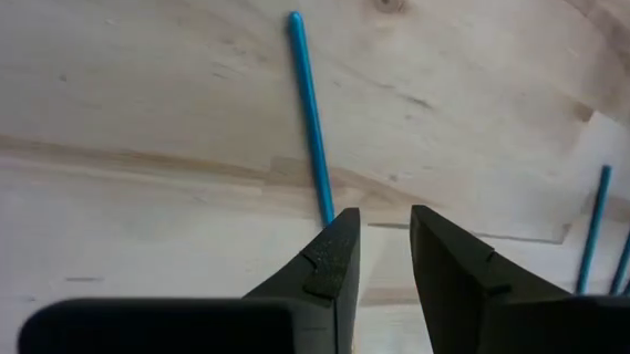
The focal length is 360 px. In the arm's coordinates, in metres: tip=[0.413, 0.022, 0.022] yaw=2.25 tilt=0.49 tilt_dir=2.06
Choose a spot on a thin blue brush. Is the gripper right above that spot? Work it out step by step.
Thin blue brush: pixel (599, 206)
Spot straight below the gripper: (336, 173)
Gap right in the image ≈ 0.200 m
Gap up in the image ≈ -0.073 m
Image right, in the arm's axes = (cos(yaw), sin(yaw)) = (cos(2.25), sin(2.25)) = (-0.628, 0.778)
Image up, in the arm's axes = (-sin(yaw), cos(yaw)) = (-0.778, -0.628)
Move = gap right × image right + gap up × image up = 0.200 × (-0.628, 0.778) + (-0.073) × (-0.778, -0.628) = (-0.069, 0.201) m
New position = tip + move = (0.413, 0.022) + (-0.069, 0.201) = (0.344, 0.223) m
Distance to move = √((-0.069)² + 0.201²) = 0.213 m
Lined up (within 0.02 m)? 0.213 ≥ 0.02, so no
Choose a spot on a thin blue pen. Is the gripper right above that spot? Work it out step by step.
Thin blue pen: pixel (297, 32)
Spot straight below the gripper: (336, 173)
Gap right in the image ≈ -0.013 m
Gap up in the image ≈ 0.051 m
Image right, in the arm's axes = (cos(yaw), sin(yaw)) = (cos(2.25), sin(2.25)) = (-0.628, 0.778)
Image up, in the arm's axes = (-sin(yaw), cos(yaw)) = (-0.778, -0.628)
Move = gap right × image right + gap up × image up = -0.013 × (-0.628, 0.778) + 0.051 × (-0.778, -0.628) = (-0.032, -0.042) m
New position = tip + move = (0.413, 0.022) + (-0.032, -0.042) = (0.381, -0.020) m
Distance to move = √((-0.032)² + (-0.042)²) = 0.053 m
Lined up (within 0.02 m)? 0.053 ≥ 0.02, so no
